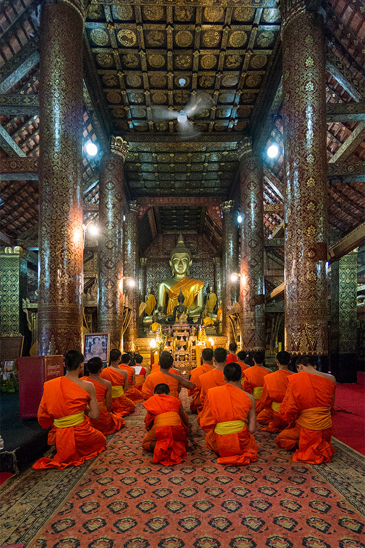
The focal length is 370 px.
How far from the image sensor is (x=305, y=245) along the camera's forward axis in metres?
6.20

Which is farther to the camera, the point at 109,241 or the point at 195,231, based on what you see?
the point at 195,231

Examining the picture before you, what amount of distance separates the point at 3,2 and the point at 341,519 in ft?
30.1

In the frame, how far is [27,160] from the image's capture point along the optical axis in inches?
276

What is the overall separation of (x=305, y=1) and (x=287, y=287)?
508 centimetres

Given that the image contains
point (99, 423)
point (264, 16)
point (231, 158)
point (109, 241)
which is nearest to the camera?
point (99, 423)

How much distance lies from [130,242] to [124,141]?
4883mm

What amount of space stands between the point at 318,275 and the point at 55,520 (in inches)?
194

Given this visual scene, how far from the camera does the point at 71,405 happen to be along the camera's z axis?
3977 millimetres

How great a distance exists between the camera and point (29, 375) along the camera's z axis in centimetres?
484

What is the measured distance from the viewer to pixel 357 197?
1207 cm

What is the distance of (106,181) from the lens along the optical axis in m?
11.6

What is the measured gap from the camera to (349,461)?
13.3 ft

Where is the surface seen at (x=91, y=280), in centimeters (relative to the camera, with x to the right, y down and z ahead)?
(-431, 29, 1770)

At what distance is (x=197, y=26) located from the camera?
8.48 meters

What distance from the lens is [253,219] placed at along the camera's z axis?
445 inches

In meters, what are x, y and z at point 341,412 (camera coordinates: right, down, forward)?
(2.74, 2.37, 6.42)

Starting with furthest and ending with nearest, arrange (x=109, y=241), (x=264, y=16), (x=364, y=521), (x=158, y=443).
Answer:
1. (x=109, y=241)
2. (x=264, y=16)
3. (x=158, y=443)
4. (x=364, y=521)

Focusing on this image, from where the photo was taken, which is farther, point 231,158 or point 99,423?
point 231,158

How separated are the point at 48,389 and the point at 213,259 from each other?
59.7ft

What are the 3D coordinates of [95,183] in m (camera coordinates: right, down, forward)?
(-3.55, -3.70, 15.25)

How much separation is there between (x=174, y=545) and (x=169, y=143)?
11.4m

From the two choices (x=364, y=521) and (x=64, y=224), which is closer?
(x=364, y=521)
